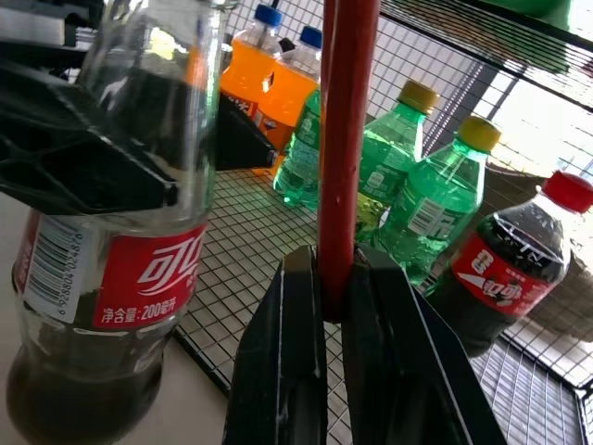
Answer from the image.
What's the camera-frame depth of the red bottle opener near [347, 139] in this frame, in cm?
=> It's about 6.9 cm away.
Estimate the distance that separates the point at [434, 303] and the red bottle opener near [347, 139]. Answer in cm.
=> About 24.7 cm.
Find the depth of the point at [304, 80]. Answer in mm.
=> The camera is 359 mm from the point at [304, 80].
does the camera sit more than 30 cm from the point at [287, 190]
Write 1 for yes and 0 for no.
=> 1
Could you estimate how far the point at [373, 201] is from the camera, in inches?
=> Roughly 12.8 in.
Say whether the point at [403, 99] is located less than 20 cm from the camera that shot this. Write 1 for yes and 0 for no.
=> 0
